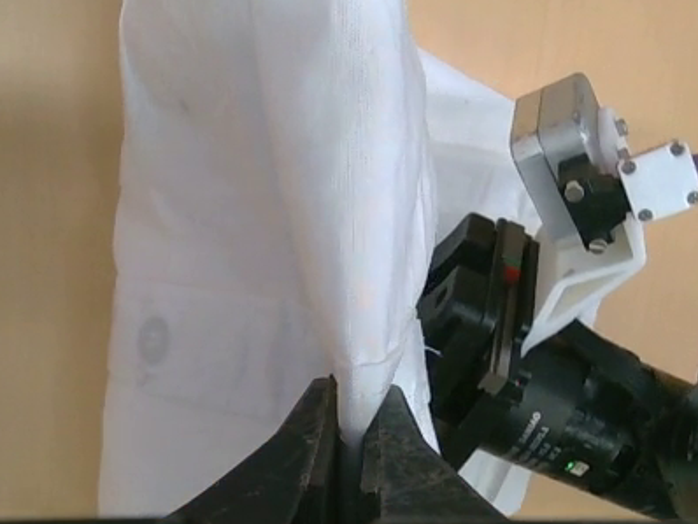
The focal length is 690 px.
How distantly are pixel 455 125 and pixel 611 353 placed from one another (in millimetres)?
132

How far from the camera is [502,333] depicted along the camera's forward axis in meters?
0.220

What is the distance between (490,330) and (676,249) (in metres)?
0.272

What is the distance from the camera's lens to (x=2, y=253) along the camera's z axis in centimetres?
25.5

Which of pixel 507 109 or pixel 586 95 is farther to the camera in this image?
pixel 507 109

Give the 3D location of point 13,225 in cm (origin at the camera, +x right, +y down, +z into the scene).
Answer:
(-12.1, -1.3, 25.5)

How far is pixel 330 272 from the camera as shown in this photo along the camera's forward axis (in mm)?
133

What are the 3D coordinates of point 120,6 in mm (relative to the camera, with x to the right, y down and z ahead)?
(-82, -92, 259)

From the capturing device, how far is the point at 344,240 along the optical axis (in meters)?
0.132

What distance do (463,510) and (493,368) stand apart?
0.464ft

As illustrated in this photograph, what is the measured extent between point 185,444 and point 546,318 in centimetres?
13.5

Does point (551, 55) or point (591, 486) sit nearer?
point (591, 486)

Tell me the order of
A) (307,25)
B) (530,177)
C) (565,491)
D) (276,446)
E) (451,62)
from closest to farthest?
(276,446) < (307,25) < (530,177) < (451,62) < (565,491)

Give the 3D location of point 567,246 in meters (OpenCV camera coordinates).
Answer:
(0.066, -0.005, 0.206)

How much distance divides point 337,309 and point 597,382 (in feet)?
0.465

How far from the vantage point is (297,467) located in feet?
0.306

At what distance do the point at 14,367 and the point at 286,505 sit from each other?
220 millimetres

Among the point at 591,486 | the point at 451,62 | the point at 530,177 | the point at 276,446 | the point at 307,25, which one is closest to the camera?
the point at 276,446

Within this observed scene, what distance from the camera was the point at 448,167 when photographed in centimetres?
32.0

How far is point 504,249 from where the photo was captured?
24.1 centimetres

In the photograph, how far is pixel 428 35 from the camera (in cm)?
31.9

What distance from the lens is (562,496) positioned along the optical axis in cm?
42.4

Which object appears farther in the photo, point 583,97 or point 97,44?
point 97,44
